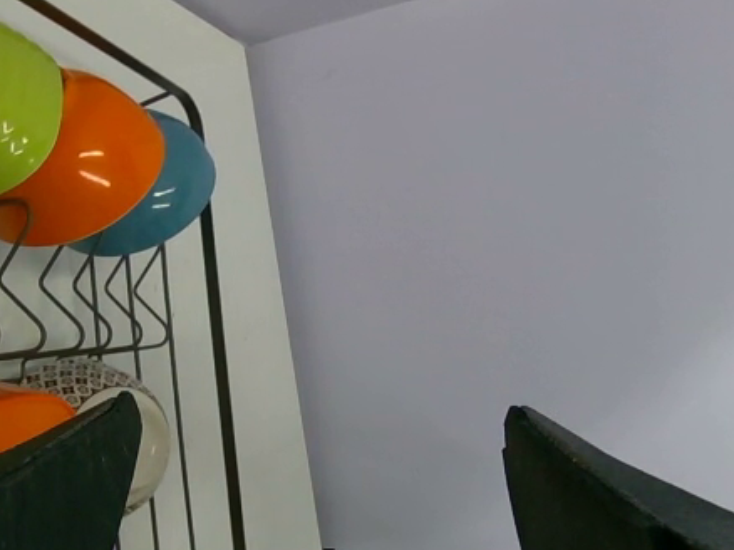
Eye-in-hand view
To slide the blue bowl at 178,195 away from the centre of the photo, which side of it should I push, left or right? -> right
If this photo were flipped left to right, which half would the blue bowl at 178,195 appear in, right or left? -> right
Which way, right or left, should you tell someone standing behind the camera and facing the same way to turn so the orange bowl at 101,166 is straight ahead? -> left
